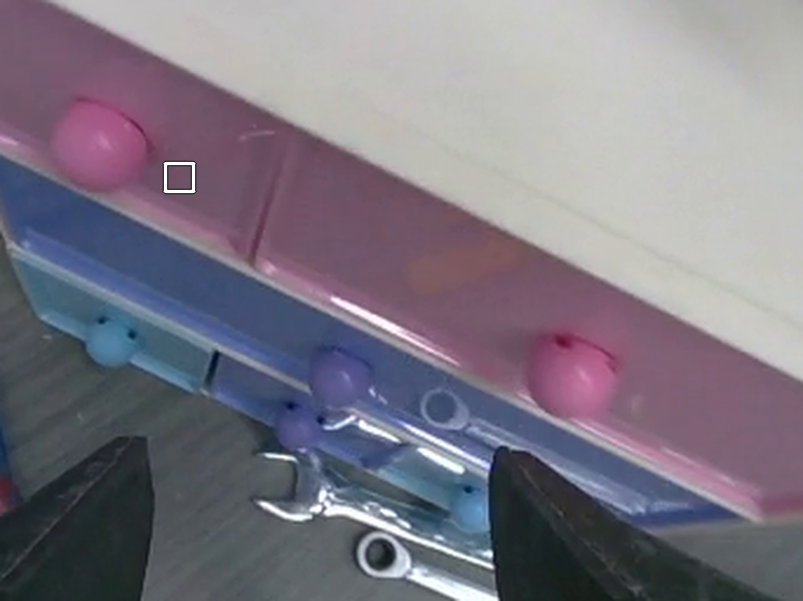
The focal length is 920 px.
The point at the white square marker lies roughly 8.2 cm from the fingertips.
